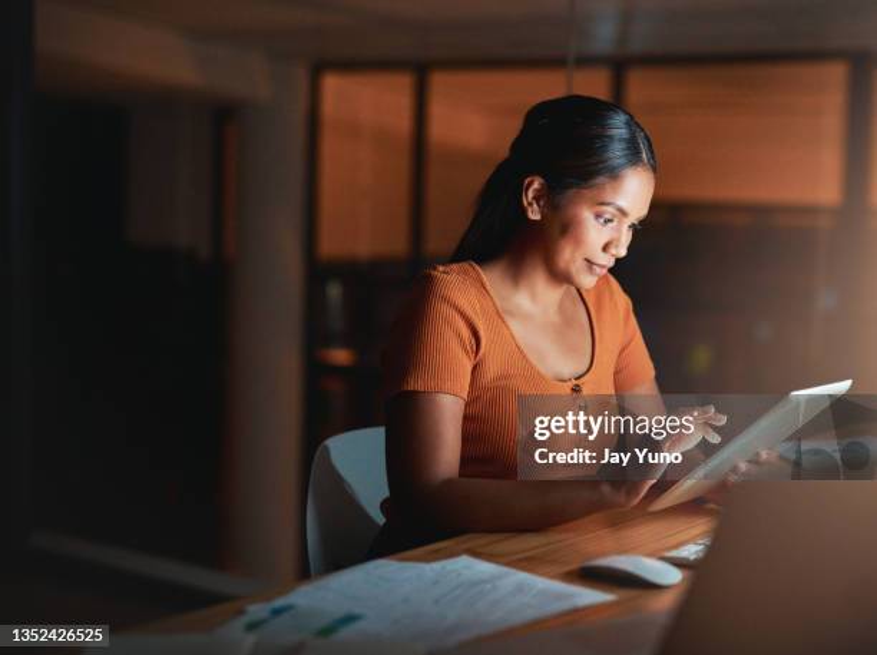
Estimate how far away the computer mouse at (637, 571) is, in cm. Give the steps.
Opposite edges: (579, 567), (683, 577)
Real span ≈ 13.2 cm
Apparent span = √((683 − 579)² + (577 − 567)²) = 104 px
Focal length ≈ 1090 px
Distance = focal length × real span ÷ apparent span = 1090 × 13.2 ÷ 104 = 138.3 cm
